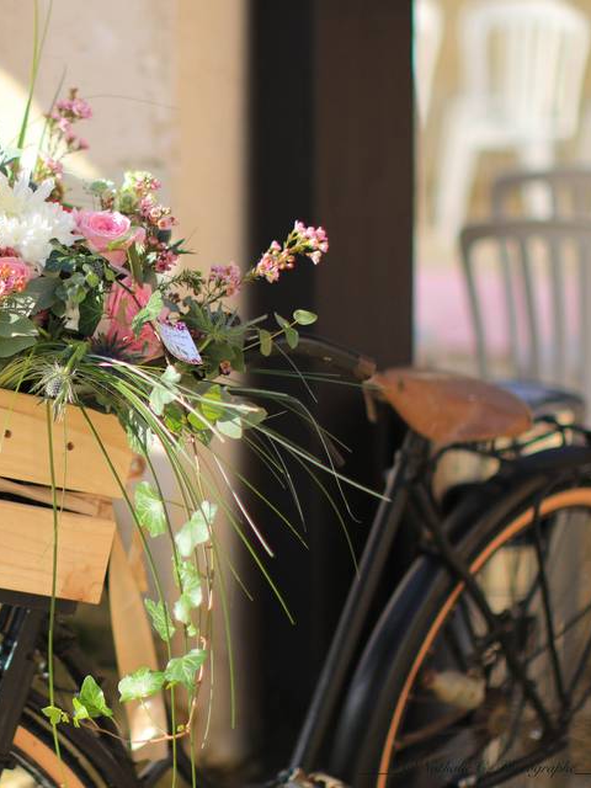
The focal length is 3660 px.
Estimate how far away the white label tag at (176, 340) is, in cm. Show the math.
Edges: (168, 320), (190, 365)
Actual size ~ 4.6 cm
Apparent size = sqrt((190 - 168)**2 + (365 - 320)**2) = 50 px
Distance = focal length * actual size / apparent size = 3660 * 4.6 / 50 = 336.7 cm
